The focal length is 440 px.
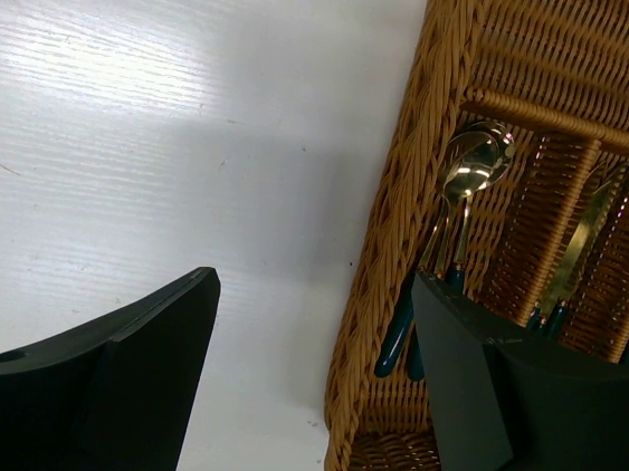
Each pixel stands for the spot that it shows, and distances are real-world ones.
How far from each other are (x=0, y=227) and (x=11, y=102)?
0.236 feet

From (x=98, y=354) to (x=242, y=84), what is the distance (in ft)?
0.678

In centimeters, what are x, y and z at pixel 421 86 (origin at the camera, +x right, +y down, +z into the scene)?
(6.3, -8.7, 25.2)

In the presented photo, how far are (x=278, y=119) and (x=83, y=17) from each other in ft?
0.375

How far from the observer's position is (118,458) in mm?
85

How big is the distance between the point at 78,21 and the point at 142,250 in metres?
0.130

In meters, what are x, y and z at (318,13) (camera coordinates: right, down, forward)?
(0.003, -0.127, 0.249)

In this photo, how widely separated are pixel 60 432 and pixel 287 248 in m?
0.227

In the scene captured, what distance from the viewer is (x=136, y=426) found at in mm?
93

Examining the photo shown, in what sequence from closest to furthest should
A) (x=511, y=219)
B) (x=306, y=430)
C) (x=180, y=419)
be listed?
1. (x=180, y=419)
2. (x=511, y=219)
3. (x=306, y=430)

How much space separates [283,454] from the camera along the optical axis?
0.350 metres

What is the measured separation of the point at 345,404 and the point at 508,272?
0.143 m

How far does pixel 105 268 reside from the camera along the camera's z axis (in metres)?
0.275

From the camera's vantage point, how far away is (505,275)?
304mm

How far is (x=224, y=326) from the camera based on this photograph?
0.994 ft

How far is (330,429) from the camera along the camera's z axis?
0.317m

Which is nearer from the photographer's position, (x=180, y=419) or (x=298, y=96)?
(x=180, y=419)

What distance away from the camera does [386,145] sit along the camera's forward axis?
0.281 meters

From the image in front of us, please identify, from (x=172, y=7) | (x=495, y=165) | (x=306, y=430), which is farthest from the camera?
(x=306, y=430)

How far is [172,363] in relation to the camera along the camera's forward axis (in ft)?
0.368

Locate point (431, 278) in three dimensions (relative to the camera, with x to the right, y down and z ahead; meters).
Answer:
(0.035, 0.013, 0.131)

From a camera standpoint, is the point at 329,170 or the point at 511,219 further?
the point at 511,219

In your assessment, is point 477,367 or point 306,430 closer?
point 477,367
